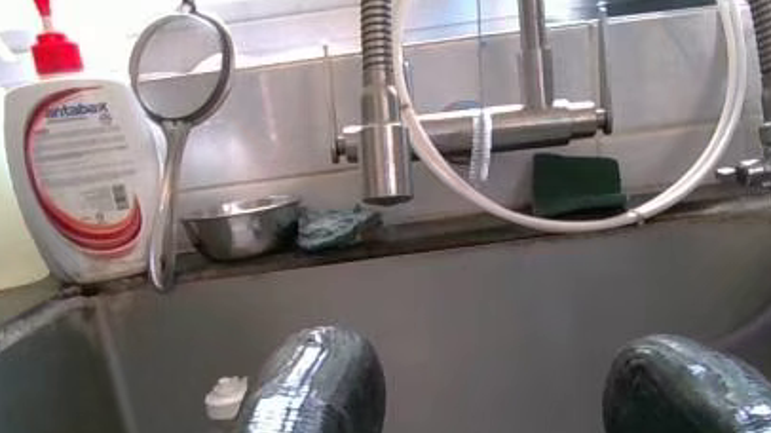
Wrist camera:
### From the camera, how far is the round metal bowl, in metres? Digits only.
0.504

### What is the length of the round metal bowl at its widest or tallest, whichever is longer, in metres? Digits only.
0.070

